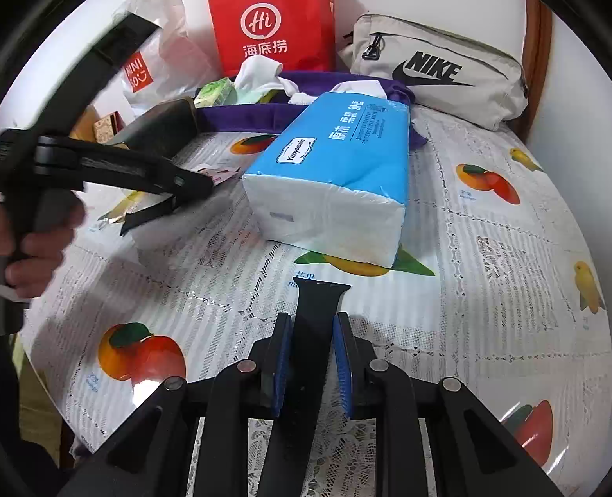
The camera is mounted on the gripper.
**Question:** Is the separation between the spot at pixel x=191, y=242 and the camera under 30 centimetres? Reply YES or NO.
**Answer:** YES

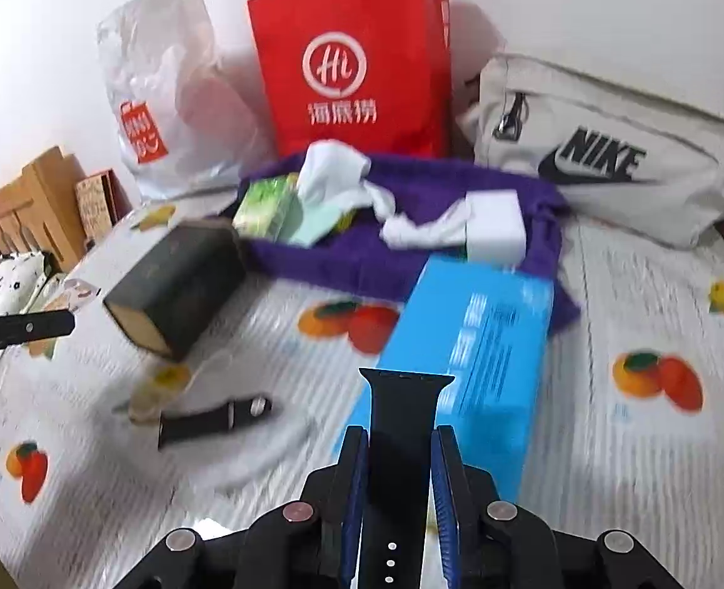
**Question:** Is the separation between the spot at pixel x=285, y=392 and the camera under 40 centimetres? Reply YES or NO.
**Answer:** YES

